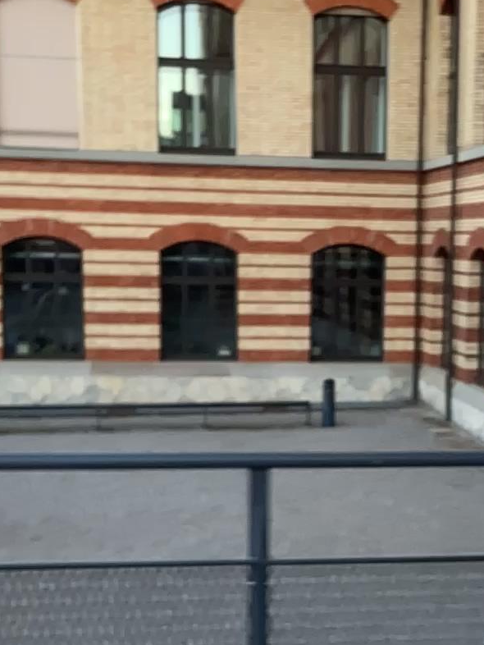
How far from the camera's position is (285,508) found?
8.59 ft

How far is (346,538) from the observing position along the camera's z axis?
263 centimetres

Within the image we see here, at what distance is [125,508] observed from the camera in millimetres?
2599

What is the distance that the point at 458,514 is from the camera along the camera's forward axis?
263cm
